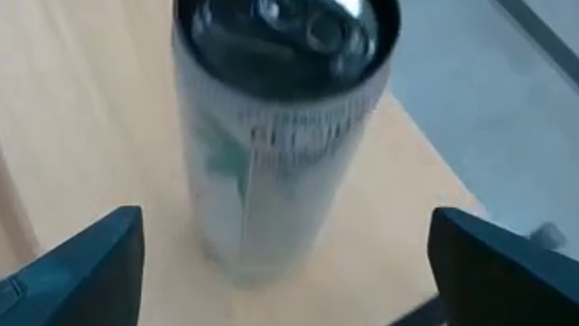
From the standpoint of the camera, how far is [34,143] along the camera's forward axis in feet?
0.91

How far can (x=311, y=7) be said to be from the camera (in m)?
0.13

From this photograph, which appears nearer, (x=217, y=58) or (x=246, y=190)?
(x=217, y=58)

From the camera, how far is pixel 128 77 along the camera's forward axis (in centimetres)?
30.0

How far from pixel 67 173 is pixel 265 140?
0.563ft

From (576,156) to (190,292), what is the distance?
1471 mm

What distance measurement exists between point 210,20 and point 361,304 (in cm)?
16.9

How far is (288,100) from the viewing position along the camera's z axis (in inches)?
4.91

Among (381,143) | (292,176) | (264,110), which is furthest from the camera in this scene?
(381,143)

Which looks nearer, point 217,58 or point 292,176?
point 217,58

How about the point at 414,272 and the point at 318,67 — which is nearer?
the point at 318,67

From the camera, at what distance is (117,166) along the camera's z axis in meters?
0.28

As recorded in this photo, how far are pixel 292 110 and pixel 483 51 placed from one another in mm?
1633

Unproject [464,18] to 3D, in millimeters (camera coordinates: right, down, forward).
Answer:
(513, -427, 1690)

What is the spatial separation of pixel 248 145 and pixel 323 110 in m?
0.02

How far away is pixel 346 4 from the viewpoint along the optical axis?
13.5 cm

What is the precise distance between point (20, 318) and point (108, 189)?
21.5 centimetres

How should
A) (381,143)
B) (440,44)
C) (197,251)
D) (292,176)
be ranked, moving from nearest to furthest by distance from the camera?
1. (292,176)
2. (197,251)
3. (381,143)
4. (440,44)

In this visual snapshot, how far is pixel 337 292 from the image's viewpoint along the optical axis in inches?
10.27

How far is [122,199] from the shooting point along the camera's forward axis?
27.0 cm

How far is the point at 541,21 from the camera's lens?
170.6 cm

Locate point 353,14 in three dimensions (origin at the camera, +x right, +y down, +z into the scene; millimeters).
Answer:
(15, -35, 135)

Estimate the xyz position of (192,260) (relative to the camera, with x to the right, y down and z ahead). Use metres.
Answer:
(-0.045, 0.045, 0.260)
